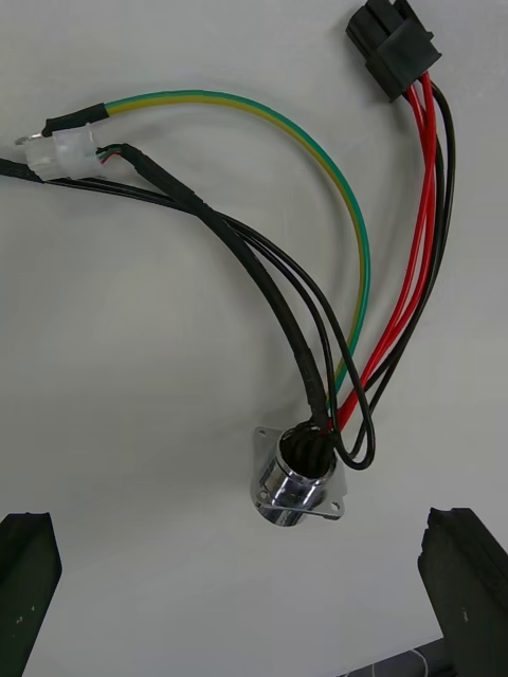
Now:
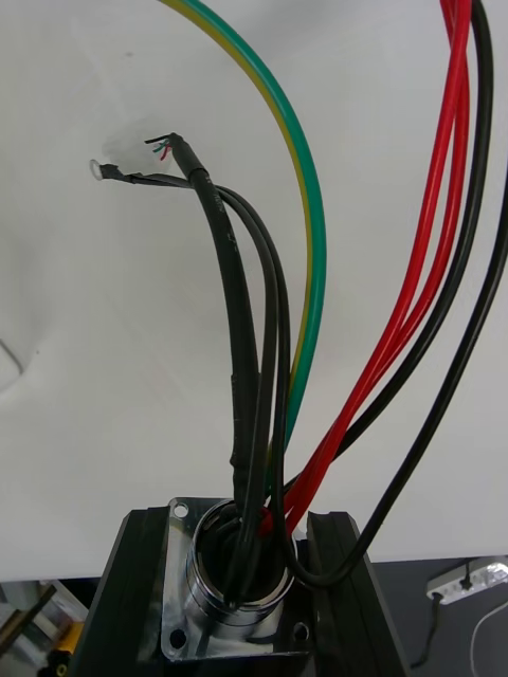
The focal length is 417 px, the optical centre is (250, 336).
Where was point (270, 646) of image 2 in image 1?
moved
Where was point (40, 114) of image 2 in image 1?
out of view
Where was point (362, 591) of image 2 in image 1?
on the gripper
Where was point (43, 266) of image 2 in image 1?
out of view
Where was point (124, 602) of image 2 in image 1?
on the gripper
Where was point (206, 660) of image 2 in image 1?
moved
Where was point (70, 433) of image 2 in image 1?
out of view
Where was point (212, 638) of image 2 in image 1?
moved
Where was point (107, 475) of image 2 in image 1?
out of view
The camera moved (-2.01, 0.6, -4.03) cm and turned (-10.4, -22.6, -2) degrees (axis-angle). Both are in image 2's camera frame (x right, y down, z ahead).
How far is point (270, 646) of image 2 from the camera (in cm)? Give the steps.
Match in image 1: it moved, so can't triangulate
Depth by eye: about 7.9 cm
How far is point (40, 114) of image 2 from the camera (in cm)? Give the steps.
Match in image 1: out of view, so can't triangulate
Depth by eye: about 21.8 cm
